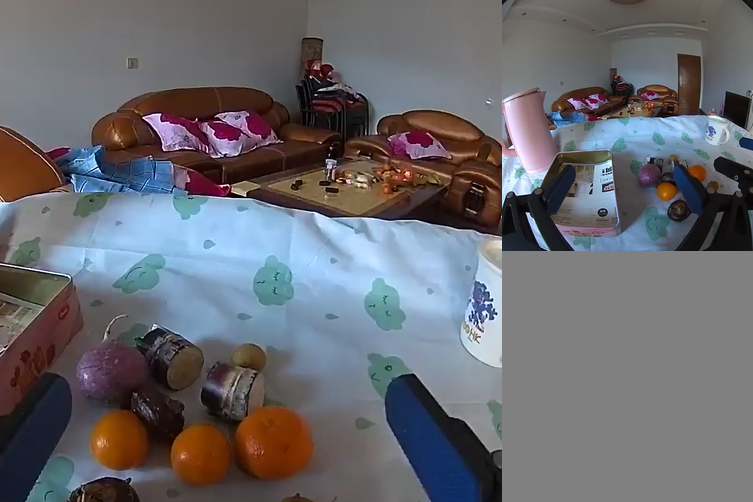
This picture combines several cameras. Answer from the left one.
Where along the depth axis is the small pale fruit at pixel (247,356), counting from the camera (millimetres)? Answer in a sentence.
The z-distance from the camera to the small pale fruit at pixel (247,356) is 281 mm.
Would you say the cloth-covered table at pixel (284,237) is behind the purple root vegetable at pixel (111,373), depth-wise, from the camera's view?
yes
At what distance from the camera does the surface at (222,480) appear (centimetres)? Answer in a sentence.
In camera coordinates, the surface at (222,480) has a depth of 20.1 cm.
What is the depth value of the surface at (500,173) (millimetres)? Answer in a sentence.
The depth of the surface at (500,173) is 2803 mm.
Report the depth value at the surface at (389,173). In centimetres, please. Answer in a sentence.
The camera sees the surface at (389,173) at a depth of 201.8 cm.
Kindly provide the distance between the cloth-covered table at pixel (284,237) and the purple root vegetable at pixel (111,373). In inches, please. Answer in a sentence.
The real-world distance between the cloth-covered table at pixel (284,237) and the purple root vegetable at pixel (111,373) is approximately 10.1 in.
